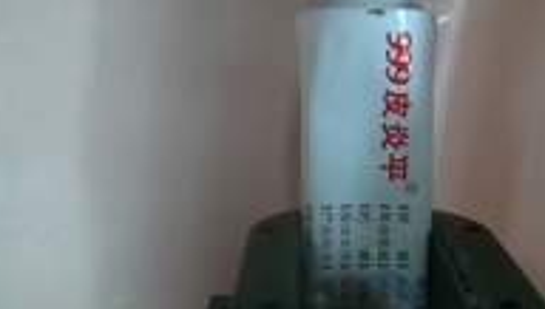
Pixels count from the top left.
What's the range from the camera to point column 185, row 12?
Relative to the camera, point column 185, row 12 sits at a depth of 5.6 inches.
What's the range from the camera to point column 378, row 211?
Relative to the camera, point column 378, row 211 sits at a depth of 3.7 inches.
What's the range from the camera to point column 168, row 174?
Relative to the camera, point column 168, row 174 sits at a depth of 5.6 inches.
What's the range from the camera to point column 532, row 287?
Relative to the camera, point column 532, row 287 sits at a depth of 3.1 inches.
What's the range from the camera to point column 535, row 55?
Relative to the camera, point column 535, row 55 sits at a depth of 5.3 inches.
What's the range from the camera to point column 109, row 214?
Relative to the camera, point column 109, row 214 sits at a depth of 5.5 inches.
